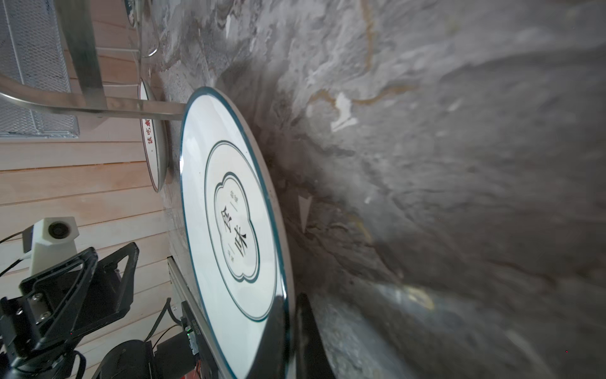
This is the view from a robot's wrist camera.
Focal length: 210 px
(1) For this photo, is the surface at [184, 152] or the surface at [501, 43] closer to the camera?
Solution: surface at [501, 43]
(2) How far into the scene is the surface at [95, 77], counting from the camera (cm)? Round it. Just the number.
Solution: 14
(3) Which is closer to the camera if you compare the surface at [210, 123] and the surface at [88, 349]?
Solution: surface at [210, 123]
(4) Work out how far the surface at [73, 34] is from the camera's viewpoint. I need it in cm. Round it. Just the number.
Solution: 11
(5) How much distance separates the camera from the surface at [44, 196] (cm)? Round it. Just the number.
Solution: 49
